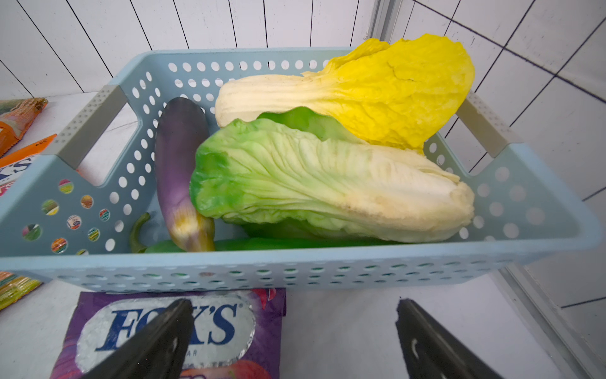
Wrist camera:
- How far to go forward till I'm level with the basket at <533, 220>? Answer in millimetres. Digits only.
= 36
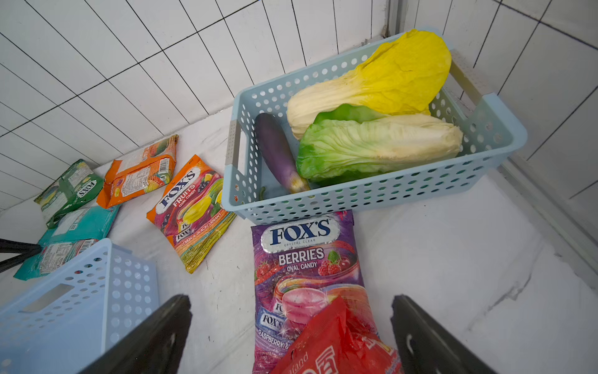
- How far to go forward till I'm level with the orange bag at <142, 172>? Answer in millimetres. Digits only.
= 325
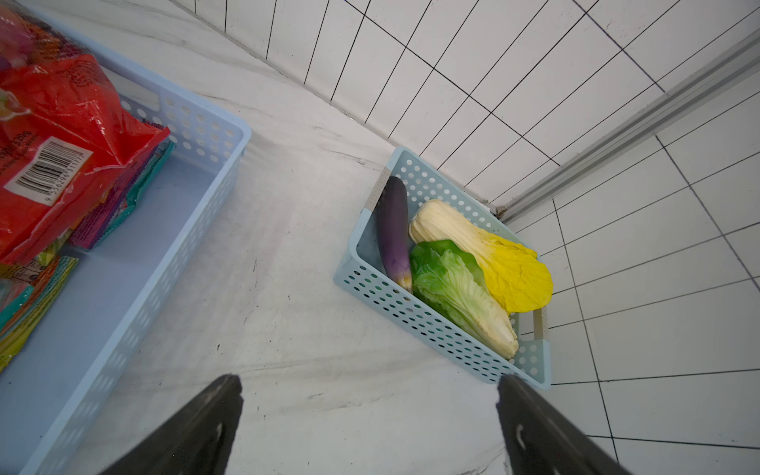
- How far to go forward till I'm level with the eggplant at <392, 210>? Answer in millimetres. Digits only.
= 288
